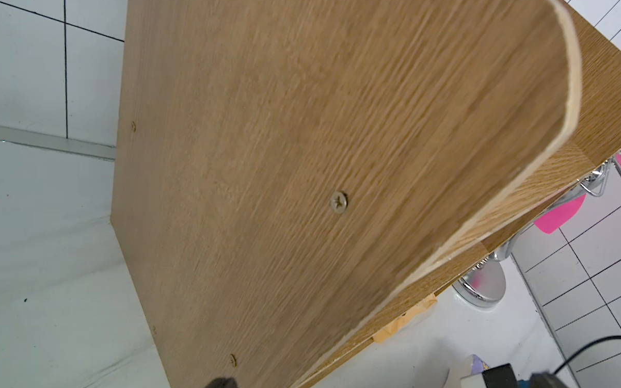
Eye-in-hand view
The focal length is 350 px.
Q: What's the camera depth reading for pixel (5, 287)?
A: 359 mm
Q: How far away does pixel (306, 235) sit from the point where this was shot?
A: 149 mm
Q: Is pixel (570, 96) less than 42 mm out from the lens? Write 1 for yes and 0 for no.
A: 0
Q: Pixel (595, 141): less than 190 mm from camera? Write 1 for yes and 0 for no.
A: 0
